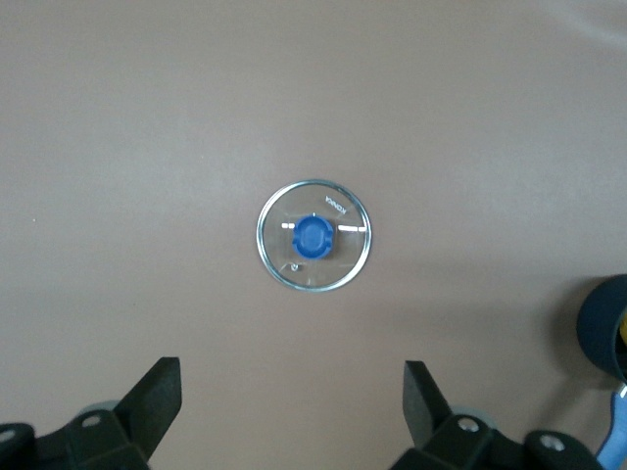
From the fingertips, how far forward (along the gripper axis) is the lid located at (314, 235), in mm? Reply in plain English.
Moving straight along its axis, the tool tip reaches the level of the lid located at (314, 235) after 364 millimetres.

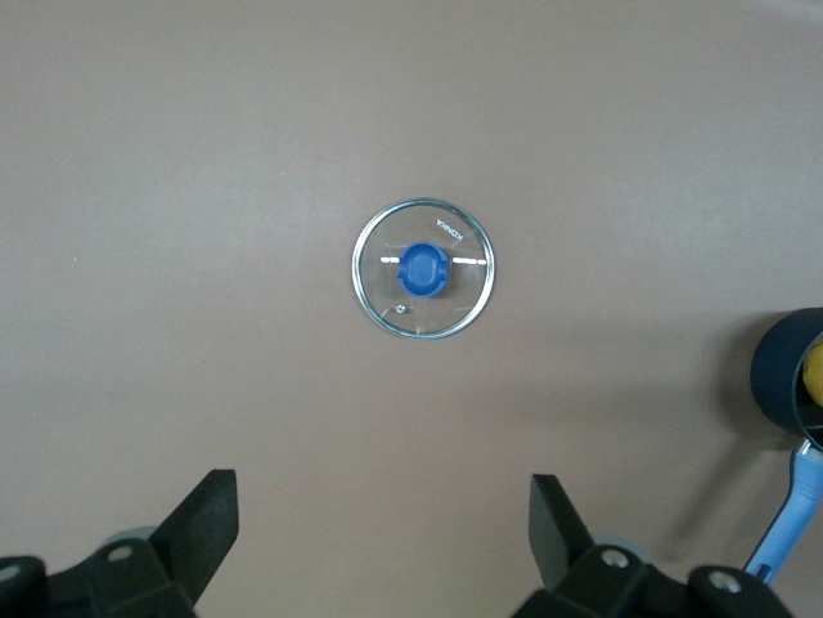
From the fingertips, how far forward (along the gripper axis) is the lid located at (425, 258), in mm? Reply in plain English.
Moving straight along its axis, the tool tip reaches the level of the lid located at (425, 258) after 402 millimetres.

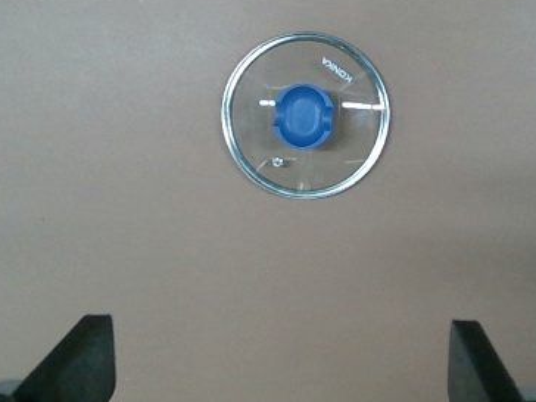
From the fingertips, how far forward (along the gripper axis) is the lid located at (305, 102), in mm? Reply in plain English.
Moving straight along its axis, the tool tip reaches the level of the lid located at (305, 102) after 380 millimetres.

